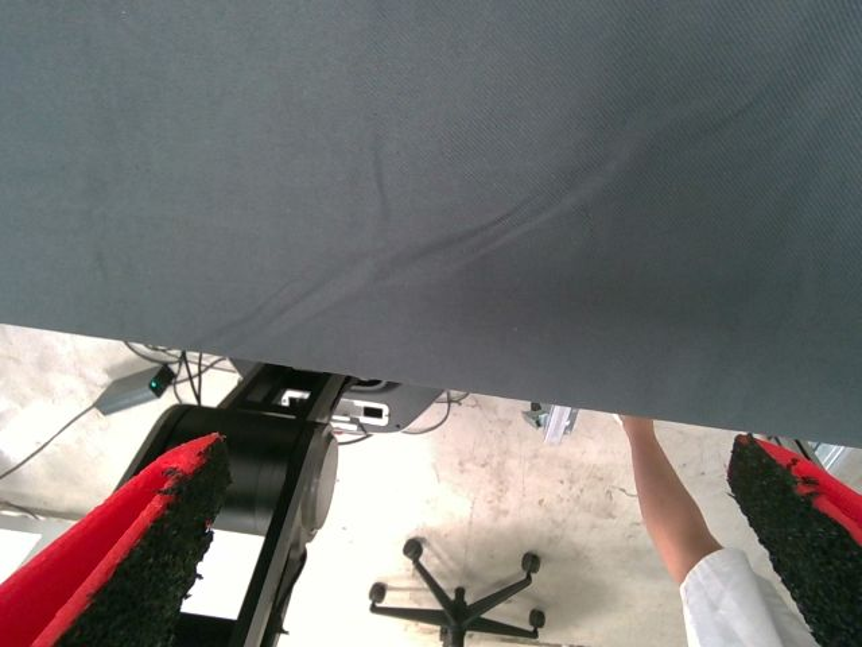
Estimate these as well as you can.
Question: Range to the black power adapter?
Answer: It's 144.1 cm away.

